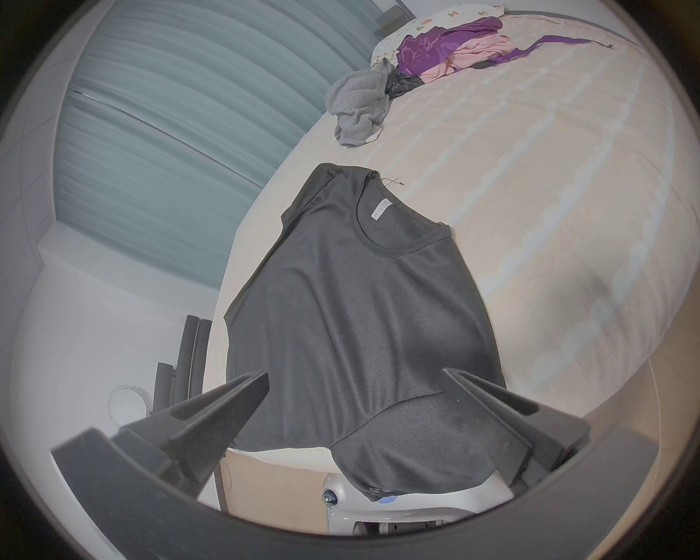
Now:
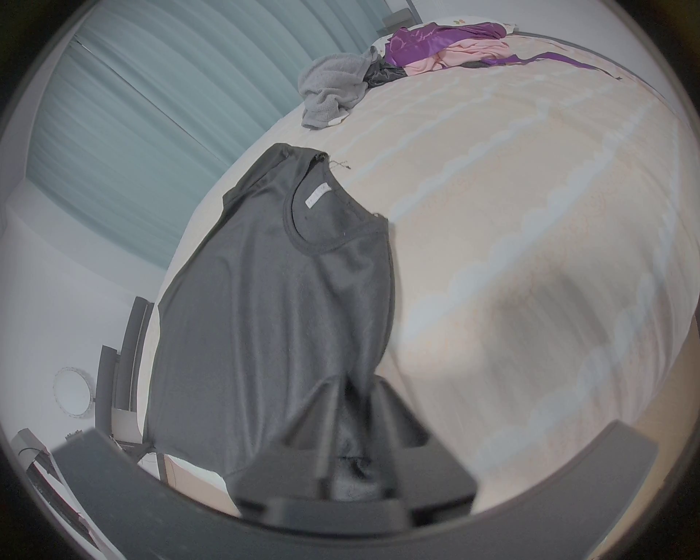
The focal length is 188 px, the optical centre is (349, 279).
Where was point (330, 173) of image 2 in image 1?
[386, 189]
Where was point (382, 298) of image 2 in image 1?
[456, 281]
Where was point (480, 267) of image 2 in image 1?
[517, 252]
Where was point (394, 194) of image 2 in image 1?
[447, 205]
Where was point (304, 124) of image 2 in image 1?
[342, 143]
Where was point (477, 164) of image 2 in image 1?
[506, 174]
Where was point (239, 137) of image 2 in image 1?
[267, 158]
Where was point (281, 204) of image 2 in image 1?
[346, 218]
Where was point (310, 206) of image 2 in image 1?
[376, 218]
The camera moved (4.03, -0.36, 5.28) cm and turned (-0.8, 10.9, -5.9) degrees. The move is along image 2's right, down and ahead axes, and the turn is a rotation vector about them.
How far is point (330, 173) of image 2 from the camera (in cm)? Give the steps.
Match in image 1: (386, 189)
Lens distortion: too large to triangulate
Depth ≈ 20.4 cm
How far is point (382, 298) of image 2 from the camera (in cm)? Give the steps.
Match in image 1: (456, 281)
Lens distortion: too large to triangulate
Depth ≈ 10.4 cm
